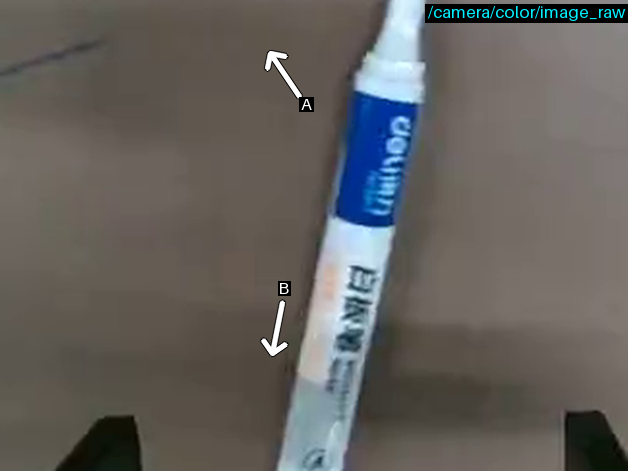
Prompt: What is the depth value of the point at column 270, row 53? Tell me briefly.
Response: Roughly 16.7cm from the viewpoint.

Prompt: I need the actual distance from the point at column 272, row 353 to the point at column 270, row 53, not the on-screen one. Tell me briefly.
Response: I'd say 7.3cm.

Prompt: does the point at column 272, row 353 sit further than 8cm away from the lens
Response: Yes.

